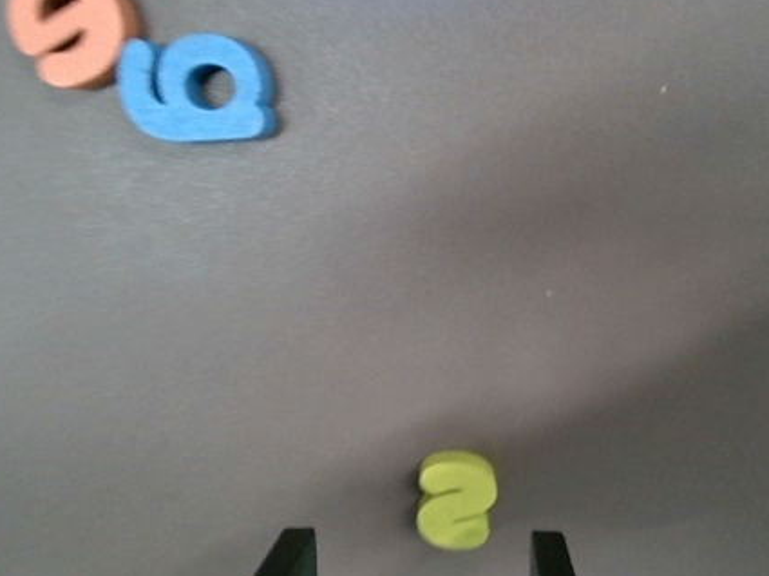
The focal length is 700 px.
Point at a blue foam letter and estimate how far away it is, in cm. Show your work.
Position in the image: (161, 76)
Opposite edges: (120, 92), (274, 83)
Size in pixels = √((274 − 120)² + (92 − 83)²) = 154 px
True size ≈ 3.5 cm
Distance from the camera = focal length × true size ÷ size in pixels = 700 × 3.5 ÷ 154 = 15.9 cm
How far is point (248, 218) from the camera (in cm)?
17.4
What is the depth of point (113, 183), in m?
0.17
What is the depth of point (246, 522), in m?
0.19
